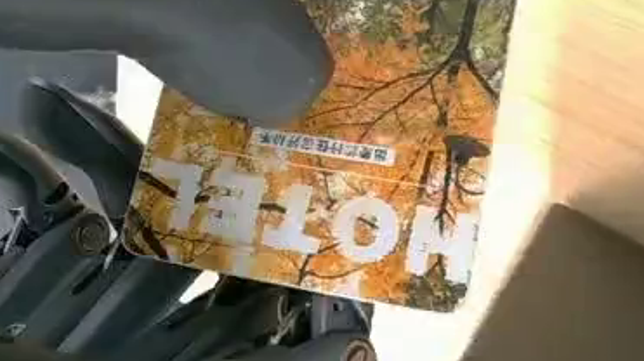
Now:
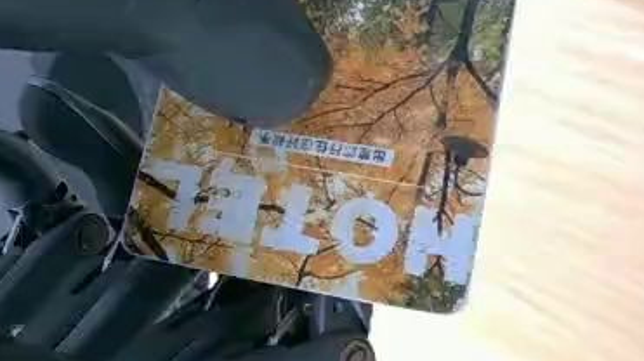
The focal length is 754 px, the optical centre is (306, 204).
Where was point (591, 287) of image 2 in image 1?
hidden
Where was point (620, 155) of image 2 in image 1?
out of view
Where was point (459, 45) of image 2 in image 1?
moved
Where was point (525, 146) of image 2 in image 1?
out of view
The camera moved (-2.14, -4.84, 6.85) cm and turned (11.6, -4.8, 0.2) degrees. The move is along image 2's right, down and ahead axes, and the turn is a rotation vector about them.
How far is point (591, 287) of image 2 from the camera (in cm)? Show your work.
Match in image 1: hidden, so can't triangulate
Estimated depth ≈ 29.1 cm
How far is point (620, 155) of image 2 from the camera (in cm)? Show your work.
Match in image 1: out of view, so can't triangulate
Estimated depth ≈ 26.4 cm
